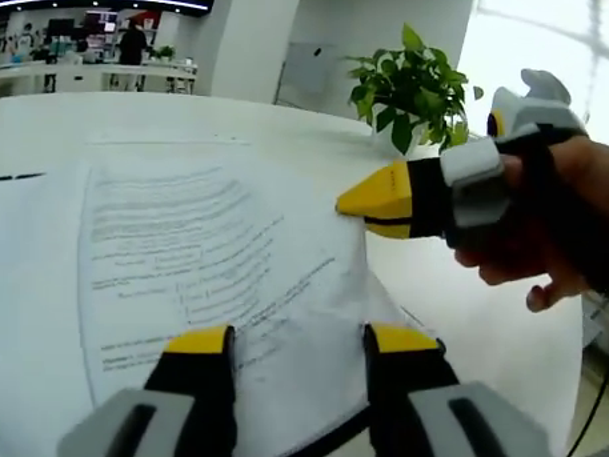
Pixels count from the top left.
Query: what is distance of the spot at pixel (151, 293) to the camera
Answer in metres. No need to be exact.
Result: 0.14
Query: The spot at pixel (132, 3) vs the spot at pixel (383, 211): is the first one farther from the camera? Yes or no?
Result: yes
Query: Distance from the spot at pixel (132, 3) to the spot at pixel (285, 60) (metres)? No need to be exact.
Result: 4.57
